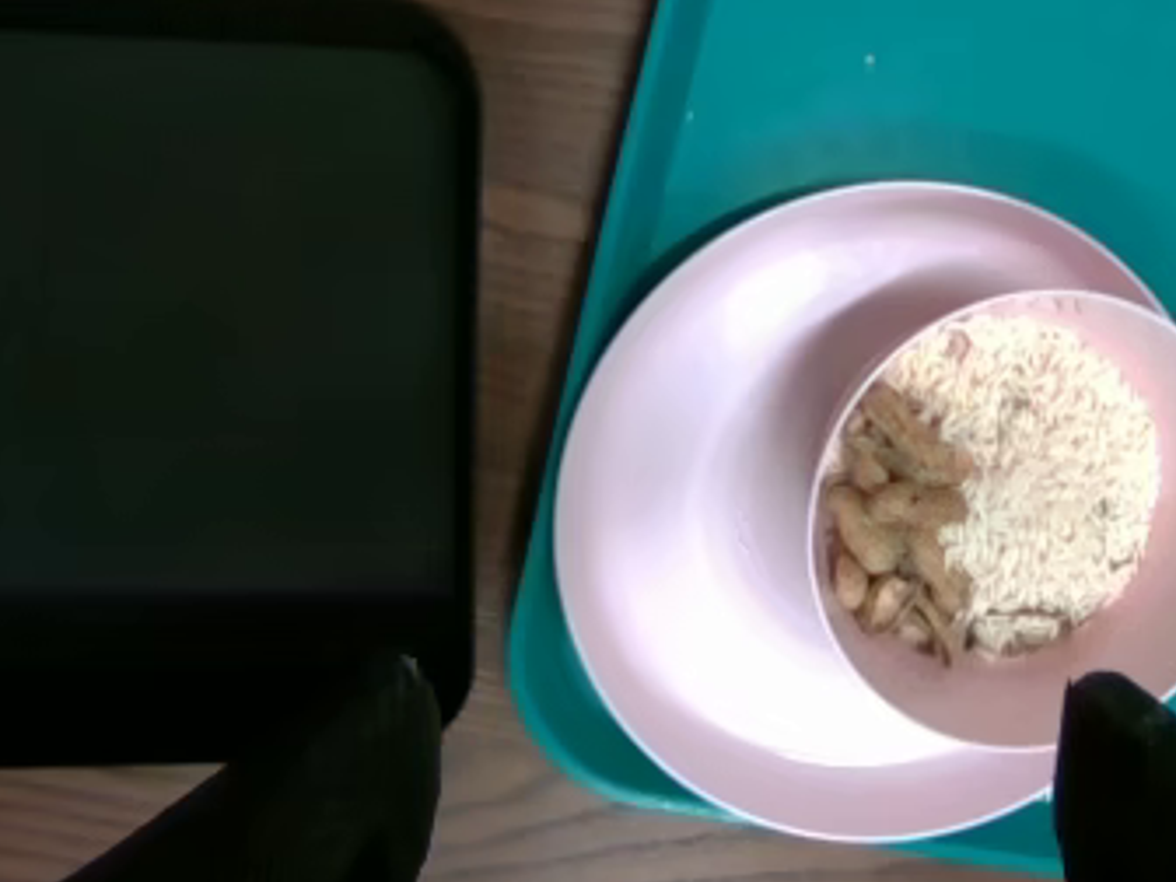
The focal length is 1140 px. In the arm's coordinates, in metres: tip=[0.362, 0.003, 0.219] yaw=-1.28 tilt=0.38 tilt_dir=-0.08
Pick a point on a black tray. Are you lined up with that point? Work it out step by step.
Black tray: at (54, 218)
Going straight down, the gripper lands at: (634, 363)
Error right in the image ≈ -0.148 m
Error up in the image ≈ 0.036 m
Image right, in the arm's axes = (cos(yaw), sin(yaw)) = (cos(-1.28), sin(-1.28)) = (0.287, -0.958)
Image up, in the arm's axes = (-sin(yaw), cos(yaw)) = (0.958, 0.287)
Move = error right × image right + error up × image up = -0.148 × (0.287, -0.958) + 0.036 × (0.958, 0.287) = (-0.008, 0.152) m
New position = tip + move = (0.362, 0.003) + (-0.008, 0.152) = (0.354, 0.155) m
Distance to move = √((-0.008)² + 0.152²) = 0.152 m
Lined up (within 0.02 m)? 0.152 ≥ 0.02, so no
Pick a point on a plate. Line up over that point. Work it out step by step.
Plate: at (736, 358)
Going straight down, the gripper lands at: (634, 363)
Error right in the image ≈ 0.028 m
Error up in the image ≈ 0.000 m
Image right, in the arm's axes = (cos(yaw), sin(yaw)) = (cos(-1.28), sin(-1.28)) = (0.287, -0.958)
Image up, in the arm's axes = (-sin(yaw), cos(yaw)) = (0.958, 0.287)
Move = error right × image right + error up × image up = 0.028 × (0.287, -0.958) + 0.000 × (0.958, 0.287) = (0.008, -0.027) m
New position = tip + move = (0.362, 0.003) + (0.008, -0.027) = (0.370, -0.024) m
Distance to move = √(0.008² + (-0.027)²) = 0.028 m
Already lined up (within 0.02 m)? 0.028 ≥ 0.02, so no
